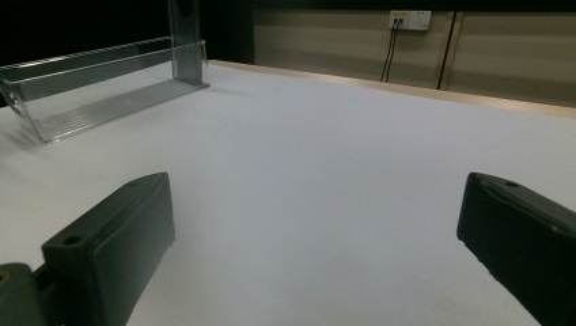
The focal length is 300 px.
Input: How much further from the lens than pixel (x=390, y=146) is the tray at (x=102, y=102) (centimeters)?
Output: 6.9 centimetres
Input: How far off is pixel (x=527, y=45) from whoever took this picture (centimeters)?
Output: 120.3 centimetres
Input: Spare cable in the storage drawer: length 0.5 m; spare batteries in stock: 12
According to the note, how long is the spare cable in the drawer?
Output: 0.5 m
Input: What's the range from the camera to pixel (x=402, y=78) (centimeters)?
Output: 148.0 centimetres
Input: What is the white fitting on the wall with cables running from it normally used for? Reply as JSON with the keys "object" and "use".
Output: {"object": "wall outlet", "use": "connecting cables for power or data"}
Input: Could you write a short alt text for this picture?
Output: Two dark gripper fingers reach over a mostly bare white tabletop, with a clear plastic container at the back left.
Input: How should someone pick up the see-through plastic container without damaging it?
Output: Lift it gently with a light grip on its sides, since clear plastic can scratch or crack if squeezed too hard.
